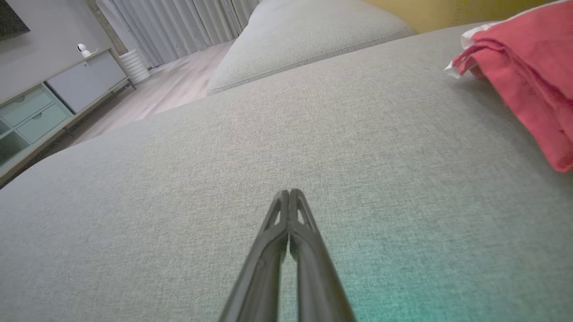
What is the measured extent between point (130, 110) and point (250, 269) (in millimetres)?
2505

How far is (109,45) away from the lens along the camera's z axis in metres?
2.616

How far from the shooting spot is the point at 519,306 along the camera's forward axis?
8.9 cm

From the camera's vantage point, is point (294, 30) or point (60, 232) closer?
point (60, 232)

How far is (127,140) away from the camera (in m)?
0.323

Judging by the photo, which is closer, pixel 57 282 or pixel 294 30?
pixel 57 282

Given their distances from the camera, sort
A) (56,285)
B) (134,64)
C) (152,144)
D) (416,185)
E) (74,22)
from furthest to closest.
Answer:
1. (134,64)
2. (74,22)
3. (152,144)
4. (56,285)
5. (416,185)

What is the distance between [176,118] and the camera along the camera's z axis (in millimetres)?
327

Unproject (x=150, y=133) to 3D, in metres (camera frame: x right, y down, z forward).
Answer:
(-0.196, -0.066, 0.315)

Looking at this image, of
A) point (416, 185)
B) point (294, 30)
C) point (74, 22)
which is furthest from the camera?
point (74, 22)

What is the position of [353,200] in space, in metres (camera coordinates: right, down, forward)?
(0.043, 0.014, 0.142)

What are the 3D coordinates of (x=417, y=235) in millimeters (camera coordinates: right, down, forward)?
(71, 31, 119)

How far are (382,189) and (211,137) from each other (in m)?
0.184

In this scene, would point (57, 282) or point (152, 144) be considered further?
point (152, 144)

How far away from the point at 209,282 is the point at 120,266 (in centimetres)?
8.1

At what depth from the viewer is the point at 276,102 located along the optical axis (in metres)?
0.261

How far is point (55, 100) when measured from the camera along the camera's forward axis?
1.741 m

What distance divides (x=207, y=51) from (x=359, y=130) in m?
3.508

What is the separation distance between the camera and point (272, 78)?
1.153 ft

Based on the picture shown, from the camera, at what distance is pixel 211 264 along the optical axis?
141mm

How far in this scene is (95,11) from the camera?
2437 mm

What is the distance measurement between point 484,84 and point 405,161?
11.9cm

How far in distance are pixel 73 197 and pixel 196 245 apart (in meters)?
0.211
